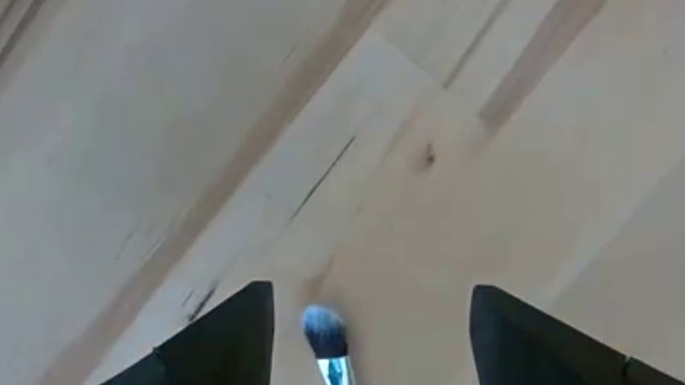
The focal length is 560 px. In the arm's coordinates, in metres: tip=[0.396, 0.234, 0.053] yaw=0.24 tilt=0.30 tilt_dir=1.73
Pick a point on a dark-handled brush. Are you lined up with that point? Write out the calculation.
Dark-handled brush: pixel (336, 384)
Spot straight below the gripper: (369, 284)
Offset right in the picture ≈ -0.009 m
Offset up in the picture ≈ -0.027 m
Picture right, in the arm's axes = (cos(yaw), sin(yaw)) = (cos(0.24), sin(0.24)) = (0.971, 0.238)
Picture up, in the arm's axes = (-sin(yaw), cos(yaw)) = (-0.238, 0.971)
Move = offset right × picture right + offset up × picture up = -0.009 × (0.971, 0.238) + (-0.027) × (-0.238, 0.971) = (-0.002, -0.028) m
Target = tip + move = (0.396, 0.234) + (-0.002, -0.028) = (0.394, 0.206) m
Distance to move = √((-0.002)² + (-0.028)²) = 0.028 m
Lined up (within 0.02 m)? 0.028 ≥ 0.02, so no
